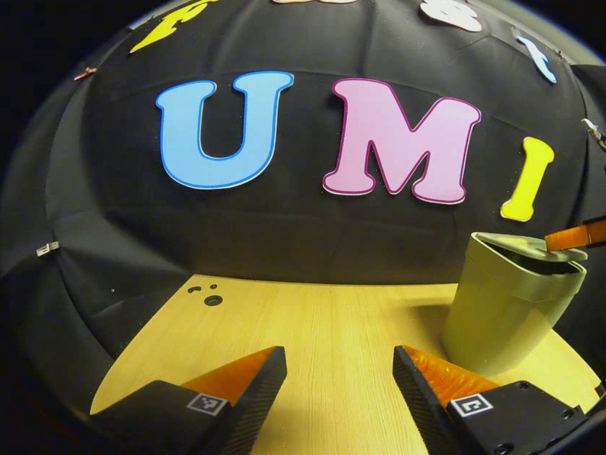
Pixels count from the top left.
Q: which one is more distant the spot at pixel (177, 223) or the spot at pixel (269, 142)
A: The spot at pixel (177, 223)
Q: which is deeper the spot at pixel (191, 281) or the spot at pixel (455, 196)
A: The spot at pixel (191, 281)
Q: Where along the depth axis is the spot at pixel (292, 319), counting from the camera? Round it. Don't use digits.
A: Fifty centimetres
Q: Depth of the spot at pixel (231, 122) from the viewer? Round it. Don't use digits.
A: Forty-four centimetres
Q: How far away does the spot at pixel (194, 331) sit from the point where this was shot? Round it. Don't use digits.
A: Forty-four centimetres
